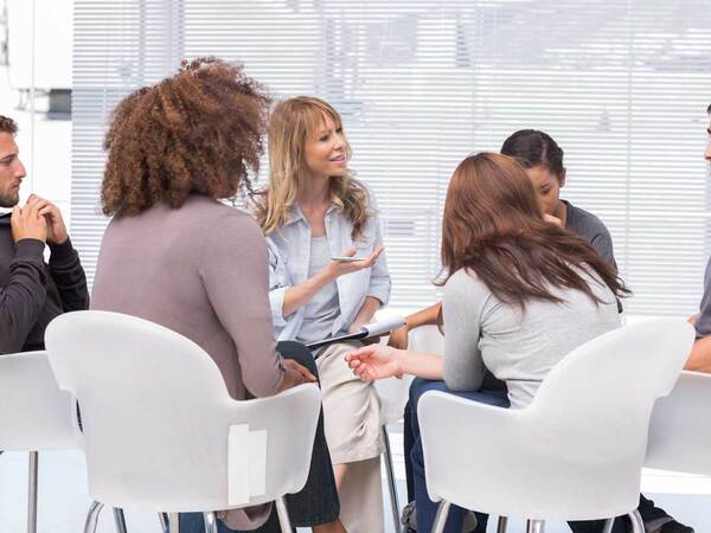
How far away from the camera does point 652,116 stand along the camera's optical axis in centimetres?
758

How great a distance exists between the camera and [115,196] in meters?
3.47

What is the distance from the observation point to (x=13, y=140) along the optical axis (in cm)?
476

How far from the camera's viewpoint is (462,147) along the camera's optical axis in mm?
7716

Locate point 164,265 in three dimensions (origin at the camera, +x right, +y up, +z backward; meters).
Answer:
(-0.36, 0.00, -3.32)

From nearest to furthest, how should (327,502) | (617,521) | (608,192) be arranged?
(327,502) < (617,521) < (608,192)

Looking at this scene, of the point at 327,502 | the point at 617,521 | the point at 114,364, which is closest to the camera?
the point at 114,364

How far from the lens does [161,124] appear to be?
344cm

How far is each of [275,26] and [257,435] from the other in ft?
15.2

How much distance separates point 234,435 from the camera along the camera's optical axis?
10.9 ft

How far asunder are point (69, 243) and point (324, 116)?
939mm

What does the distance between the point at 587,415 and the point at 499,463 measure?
21cm

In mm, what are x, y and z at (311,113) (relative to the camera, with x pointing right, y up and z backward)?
(-131, 451, -5207)

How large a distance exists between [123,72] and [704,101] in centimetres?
258

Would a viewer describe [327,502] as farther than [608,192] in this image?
No

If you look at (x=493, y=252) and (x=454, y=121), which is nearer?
(x=493, y=252)

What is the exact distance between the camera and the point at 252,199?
16.8 ft

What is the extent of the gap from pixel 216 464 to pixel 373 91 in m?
4.59

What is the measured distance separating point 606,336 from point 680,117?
14.7 ft

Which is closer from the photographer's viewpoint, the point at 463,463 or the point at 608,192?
the point at 463,463

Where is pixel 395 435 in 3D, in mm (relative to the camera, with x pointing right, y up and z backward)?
(175, -744, -7803)

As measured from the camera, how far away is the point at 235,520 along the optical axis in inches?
139

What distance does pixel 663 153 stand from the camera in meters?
7.58
